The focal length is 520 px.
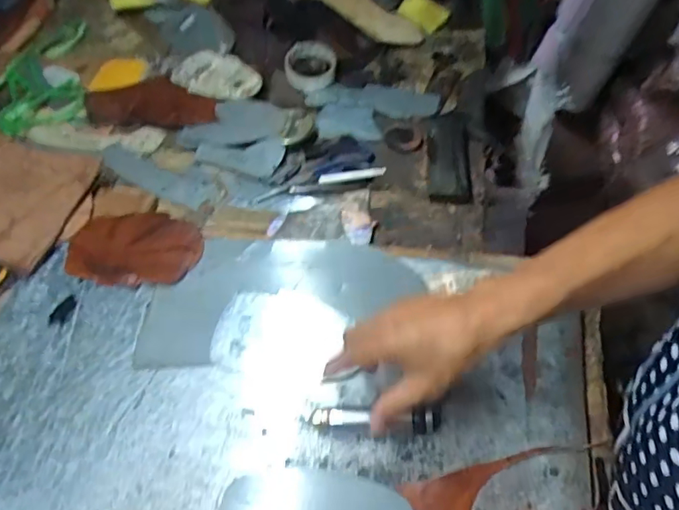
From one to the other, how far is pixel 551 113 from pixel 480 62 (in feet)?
0.670

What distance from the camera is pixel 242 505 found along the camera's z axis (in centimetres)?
44.6

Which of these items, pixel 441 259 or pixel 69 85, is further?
pixel 69 85

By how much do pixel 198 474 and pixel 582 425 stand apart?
34.4cm

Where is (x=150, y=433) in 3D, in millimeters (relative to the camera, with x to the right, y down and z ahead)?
(-179, 169, 490)

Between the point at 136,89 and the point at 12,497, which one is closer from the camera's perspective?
the point at 12,497

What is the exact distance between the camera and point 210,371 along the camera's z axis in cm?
52.4

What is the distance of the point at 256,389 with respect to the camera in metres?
0.509

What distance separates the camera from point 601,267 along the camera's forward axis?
0.397 metres

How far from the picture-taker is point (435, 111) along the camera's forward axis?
0.815 metres

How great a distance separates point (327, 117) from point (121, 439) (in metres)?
0.528

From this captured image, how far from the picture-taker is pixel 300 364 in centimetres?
52.0

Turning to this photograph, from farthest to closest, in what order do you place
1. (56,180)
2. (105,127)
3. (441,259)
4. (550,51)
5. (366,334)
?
1. (550,51)
2. (105,127)
3. (56,180)
4. (441,259)
5. (366,334)

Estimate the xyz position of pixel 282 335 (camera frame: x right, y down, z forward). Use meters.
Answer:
(-0.059, 0.084, 0.542)

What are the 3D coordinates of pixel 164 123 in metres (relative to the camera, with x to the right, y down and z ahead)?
(-0.276, -0.207, 0.816)

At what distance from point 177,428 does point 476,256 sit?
13.89 inches

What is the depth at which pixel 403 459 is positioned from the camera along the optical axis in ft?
1.501

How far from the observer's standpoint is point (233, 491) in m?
0.454

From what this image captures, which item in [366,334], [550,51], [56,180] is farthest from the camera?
[550,51]

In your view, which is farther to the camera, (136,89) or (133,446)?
(136,89)

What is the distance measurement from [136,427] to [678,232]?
49.1cm

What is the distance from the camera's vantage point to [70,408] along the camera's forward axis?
1.673 ft

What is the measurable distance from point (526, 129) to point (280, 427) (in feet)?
2.588
